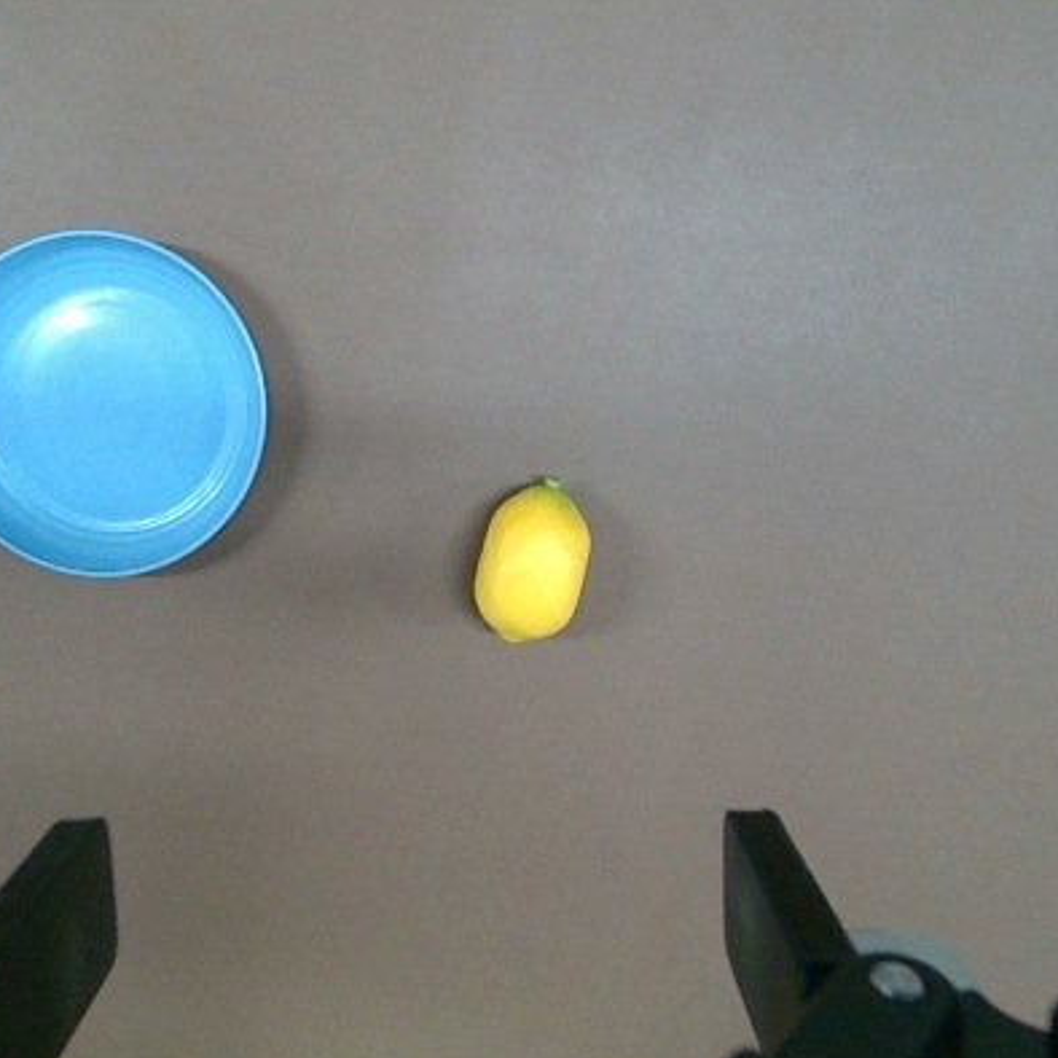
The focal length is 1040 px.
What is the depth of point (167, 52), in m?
0.591
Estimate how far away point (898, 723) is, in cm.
62.2
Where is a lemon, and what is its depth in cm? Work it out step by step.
Position in the image: (533, 554)
Edge pixels: (517, 639), (550, 478)
Apparent size = √((550 − 517)² + (639 − 478)²) = 164 px
True size ≈ 9.1 cm
Depth = focal length × true size / apparent size = 1040 × 9.1 / 164 = 57.7 cm
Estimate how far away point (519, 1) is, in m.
0.578
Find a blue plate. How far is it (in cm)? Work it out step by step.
Position in the image: (98, 393)
Edge pixels: (96, 232), (96, 575)
Apparent size = 575 − 232 = 343 px
True size ≈ 20.1 cm
Depth = focal length × true size / apparent size = 1040 × 20.1 / 343 = 60.9 cm
